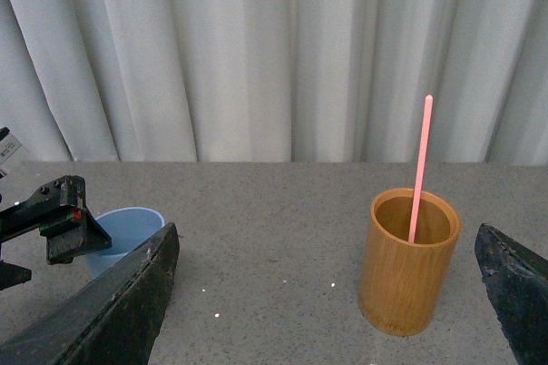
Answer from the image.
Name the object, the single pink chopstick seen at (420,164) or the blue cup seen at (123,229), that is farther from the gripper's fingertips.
The blue cup.
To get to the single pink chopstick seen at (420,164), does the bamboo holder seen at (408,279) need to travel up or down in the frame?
Up.
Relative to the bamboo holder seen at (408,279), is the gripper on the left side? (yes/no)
Yes.
